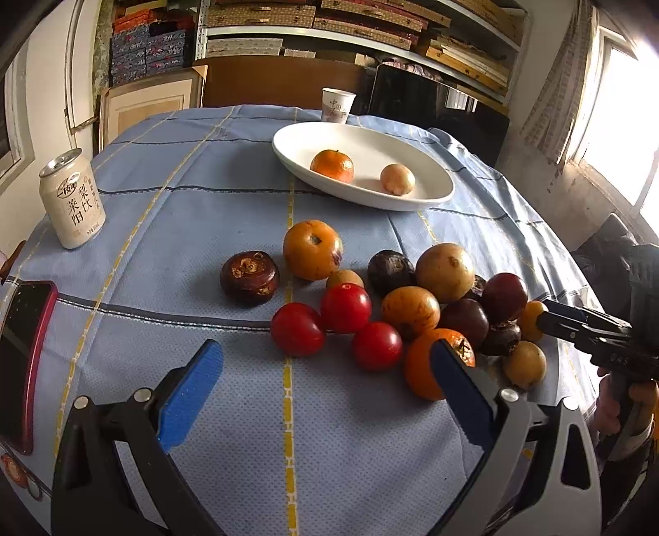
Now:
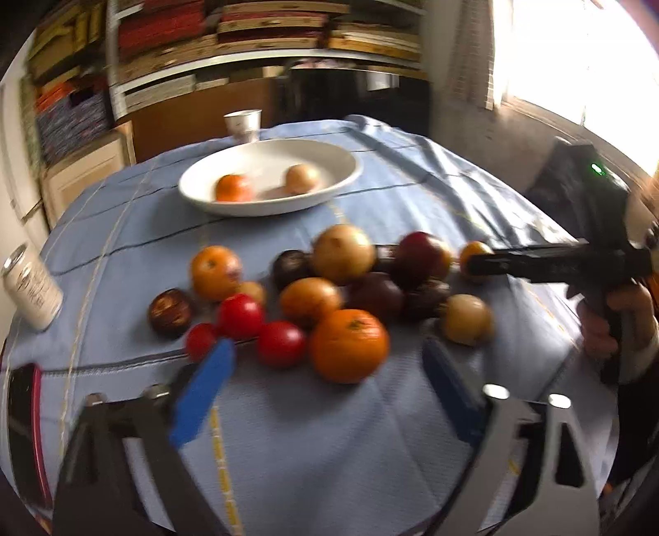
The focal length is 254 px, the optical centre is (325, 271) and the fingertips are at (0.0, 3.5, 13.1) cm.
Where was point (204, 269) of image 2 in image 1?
[307, 243]
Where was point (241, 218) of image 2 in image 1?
[332, 197]
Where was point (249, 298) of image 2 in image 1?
[362, 291]
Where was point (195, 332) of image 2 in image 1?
[288, 310]
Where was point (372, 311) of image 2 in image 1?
[467, 337]
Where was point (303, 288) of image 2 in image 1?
[416, 297]
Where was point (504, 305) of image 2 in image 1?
[548, 361]
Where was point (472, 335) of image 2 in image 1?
[528, 380]
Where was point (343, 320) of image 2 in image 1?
[452, 340]
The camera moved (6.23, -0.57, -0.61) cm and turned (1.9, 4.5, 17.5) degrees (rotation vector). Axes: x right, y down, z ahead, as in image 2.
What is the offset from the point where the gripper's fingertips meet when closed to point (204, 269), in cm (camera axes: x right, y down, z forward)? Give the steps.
Match in image 1: (307, 243)
Lens distortion: too large to triangulate
Estimated depth: about 17.8 cm
Right of the camera: about -9.2 cm
Down from the camera: about -0.1 cm
From the fingertips = (right, down, depth) - fingertips = (-9.2, -0.1, 17.8) - (0.0, 3.5, 13.1) = (-9.2, -3.6, 4.7) cm
Would the fingertips close on that exact spot? no
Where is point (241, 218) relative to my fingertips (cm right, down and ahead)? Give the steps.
Match in image 1: (332, 197)
Lens distortion: too large to triangulate
Estimated depth: about 28.3 cm
Right of the camera: about -10.0 cm
Down from the camera: about -6.3 cm
From the fingertips = (right, down, depth) - fingertips = (-10.0, -6.3, 28.3) - (0.0, 3.5, 13.1) = (-10.0, -9.8, 15.2) cm
Would the fingertips close on that exact spot? no
